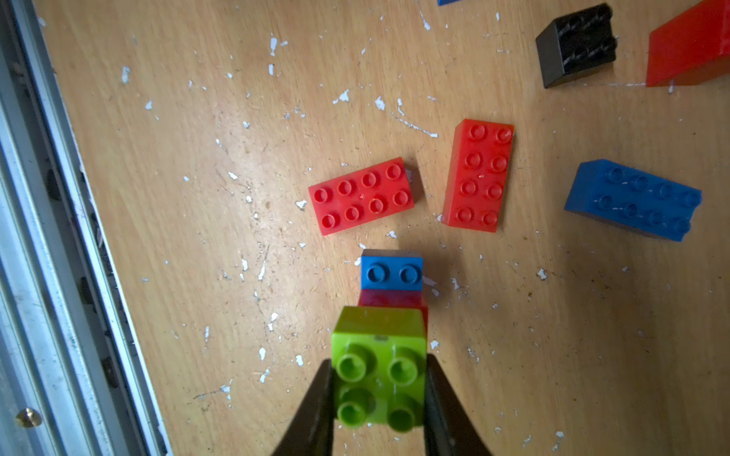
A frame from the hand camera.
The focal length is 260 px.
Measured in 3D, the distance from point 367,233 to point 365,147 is 57 mm.
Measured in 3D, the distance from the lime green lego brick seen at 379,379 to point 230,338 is 166 mm.
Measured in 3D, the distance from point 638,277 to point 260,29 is 310 mm.
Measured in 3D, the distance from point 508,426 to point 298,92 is 277 mm.
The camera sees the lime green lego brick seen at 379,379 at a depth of 80 mm.
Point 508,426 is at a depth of 194 mm.
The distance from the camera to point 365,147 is 180 mm.
